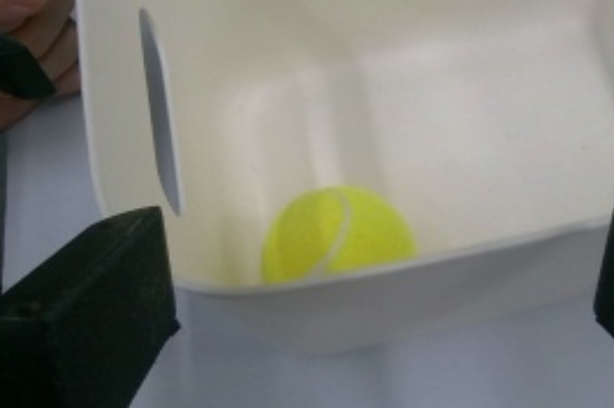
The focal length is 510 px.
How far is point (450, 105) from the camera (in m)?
0.29
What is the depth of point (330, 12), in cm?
27.5
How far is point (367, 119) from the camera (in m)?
0.29
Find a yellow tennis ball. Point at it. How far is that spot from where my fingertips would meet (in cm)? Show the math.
Where the fingertips would meet: pixel (388, 270), depth ~ 11.2 cm
Yellow tennis ball: pixel (337, 232), depth ~ 24.9 cm
Ahead = object depth - fingertip depth = 24.9 - 11.2 = 13.7 cm
Right of the fingertips ~ -1.5 cm
Down from the fingertips ~ -1.0 cm
Distance = sqrt(ahead**2 + right**2 + down**2) = sqrt(13.7**2 + (-1.5)**2 + (-1.0)**2) = 13.8 cm
